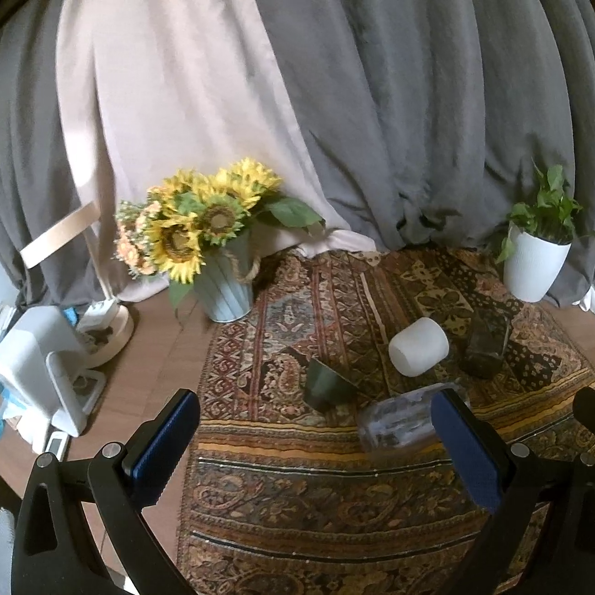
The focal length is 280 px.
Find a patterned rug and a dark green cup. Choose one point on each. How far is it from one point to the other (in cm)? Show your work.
Patterned rug: at (319, 481), depth: about 27.5 cm
Dark green cup: at (327, 386), depth: about 31.9 cm
Offset in the image plane: about 10.5 cm
Depth offset = 31.9 - 27.5 = 4.4 cm
Straight-line distance = sqrt(offset in the image plane^2 + depth offset^2) = sqrt(10.5^2 + 4.4^2) = 11.4 cm
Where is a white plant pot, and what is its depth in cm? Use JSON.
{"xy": [534, 268], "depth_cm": 40.5}
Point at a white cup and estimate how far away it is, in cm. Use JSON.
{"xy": [418, 347], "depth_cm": 34.6}
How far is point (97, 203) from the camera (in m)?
0.457
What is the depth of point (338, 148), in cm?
44.4
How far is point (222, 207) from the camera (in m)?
0.339
